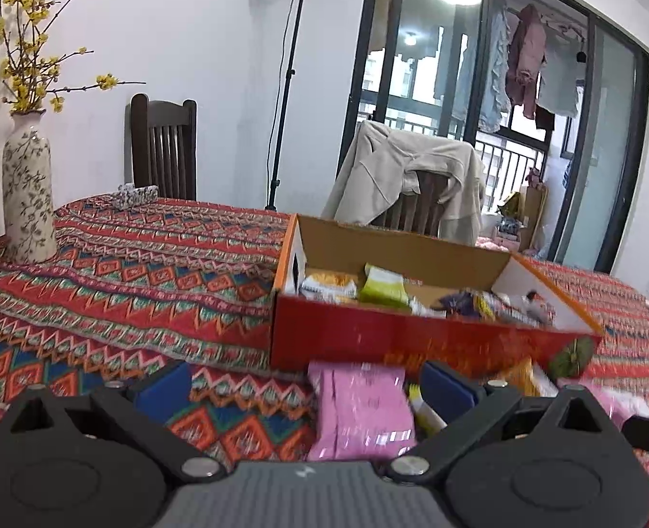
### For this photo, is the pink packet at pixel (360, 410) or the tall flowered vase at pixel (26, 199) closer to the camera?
pink packet

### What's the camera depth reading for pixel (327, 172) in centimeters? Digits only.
193.5

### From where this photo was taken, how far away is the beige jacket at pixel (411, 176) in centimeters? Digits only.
121.7

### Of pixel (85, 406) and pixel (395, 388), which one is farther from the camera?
pixel (395, 388)

